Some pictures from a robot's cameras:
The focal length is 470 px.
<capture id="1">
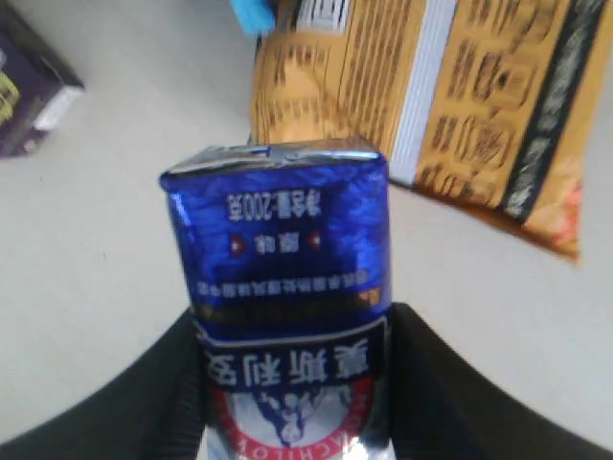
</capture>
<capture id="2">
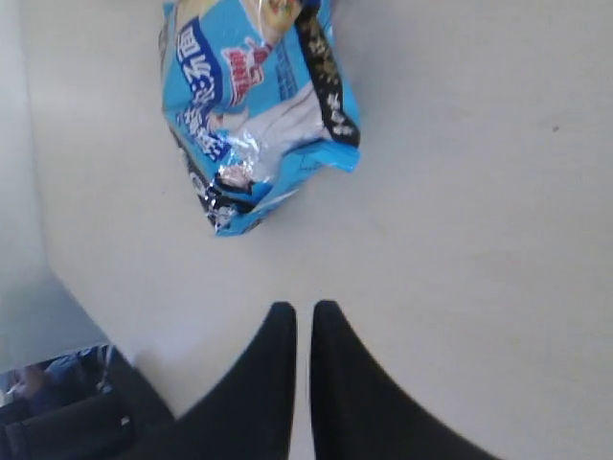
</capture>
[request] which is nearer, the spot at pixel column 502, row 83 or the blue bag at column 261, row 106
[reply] The spot at pixel column 502, row 83
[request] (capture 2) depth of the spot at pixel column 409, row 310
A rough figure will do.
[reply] 212 mm
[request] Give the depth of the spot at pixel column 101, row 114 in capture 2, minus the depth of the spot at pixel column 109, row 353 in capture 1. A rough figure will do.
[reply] 248 mm
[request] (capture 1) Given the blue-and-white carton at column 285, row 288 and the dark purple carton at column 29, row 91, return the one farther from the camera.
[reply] The dark purple carton
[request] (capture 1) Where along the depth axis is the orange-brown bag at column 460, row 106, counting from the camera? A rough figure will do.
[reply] 174 mm
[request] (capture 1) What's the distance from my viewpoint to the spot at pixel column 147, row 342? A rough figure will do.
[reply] 261 mm
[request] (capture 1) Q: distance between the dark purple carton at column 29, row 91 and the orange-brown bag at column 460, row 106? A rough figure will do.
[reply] 186 mm
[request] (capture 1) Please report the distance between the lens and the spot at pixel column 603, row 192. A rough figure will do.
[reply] 218 mm
